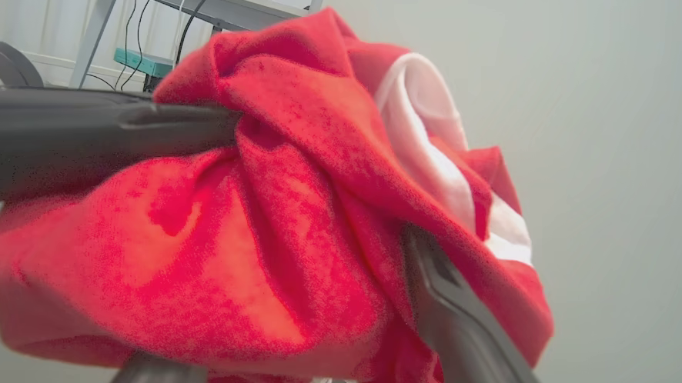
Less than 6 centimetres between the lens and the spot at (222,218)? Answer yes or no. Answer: no
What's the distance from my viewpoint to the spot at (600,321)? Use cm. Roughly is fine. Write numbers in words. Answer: sixty-one centimetres
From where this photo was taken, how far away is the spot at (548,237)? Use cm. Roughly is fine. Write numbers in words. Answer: sixty-two centimetres
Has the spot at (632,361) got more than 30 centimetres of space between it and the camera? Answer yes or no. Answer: yes
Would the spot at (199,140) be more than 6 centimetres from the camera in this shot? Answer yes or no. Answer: yes
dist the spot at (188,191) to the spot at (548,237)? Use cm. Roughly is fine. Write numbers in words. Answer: sixty-five centimetres
